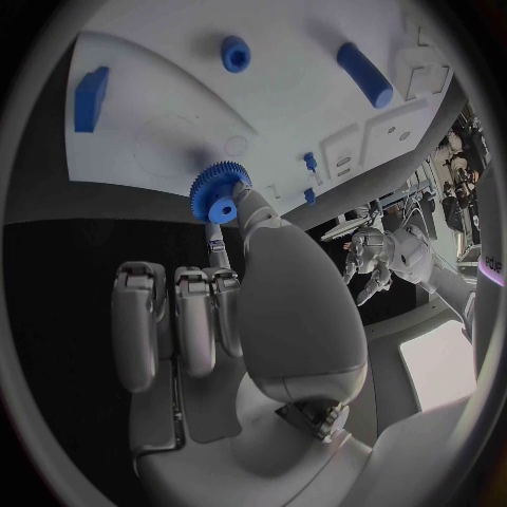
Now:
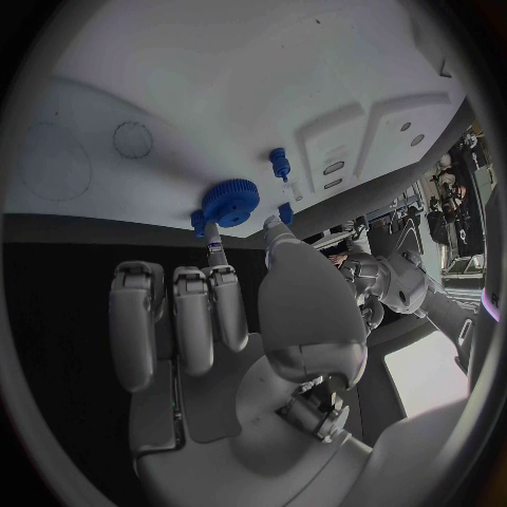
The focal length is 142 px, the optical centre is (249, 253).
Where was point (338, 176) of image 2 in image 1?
[347, 167]
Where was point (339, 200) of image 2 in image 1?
[350, 185]
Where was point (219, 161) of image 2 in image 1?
[275, 160]
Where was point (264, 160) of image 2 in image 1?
[300, 160]
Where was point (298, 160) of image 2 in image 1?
[320, 158]
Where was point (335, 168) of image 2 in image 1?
[344, 161]
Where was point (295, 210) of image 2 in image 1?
[316, 193]
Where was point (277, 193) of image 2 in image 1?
[303, 181]
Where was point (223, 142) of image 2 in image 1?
[280, 150]
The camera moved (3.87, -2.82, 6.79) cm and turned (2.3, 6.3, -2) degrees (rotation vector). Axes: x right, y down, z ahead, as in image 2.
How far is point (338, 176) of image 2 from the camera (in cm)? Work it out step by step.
In image 1: (347, 167)
Lens distortion: too large to triangulate
Estimated depth ≈ 14.0 cm
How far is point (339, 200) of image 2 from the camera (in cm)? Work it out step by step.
In image 1: (350, 185)
Lens distortion: too large to triangulate
Estimated depth ≈ 24.8 cm
